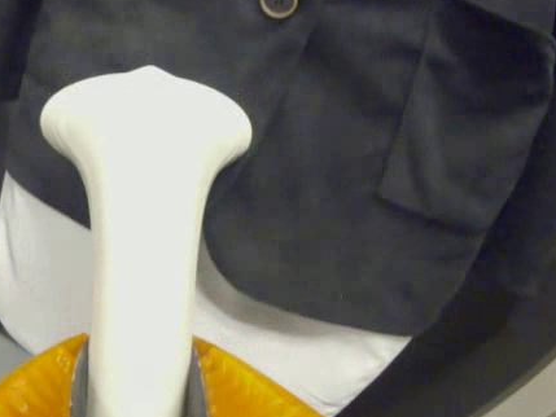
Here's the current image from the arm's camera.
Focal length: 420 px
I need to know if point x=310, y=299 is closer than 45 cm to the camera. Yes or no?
Yes
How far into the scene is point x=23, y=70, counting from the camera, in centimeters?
27.1 cm
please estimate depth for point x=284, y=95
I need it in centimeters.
24.6 cm
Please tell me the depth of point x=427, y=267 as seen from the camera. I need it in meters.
0.266 m
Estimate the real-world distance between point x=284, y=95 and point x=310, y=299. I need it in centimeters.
14.9 cm
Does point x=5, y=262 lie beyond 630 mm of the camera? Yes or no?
No
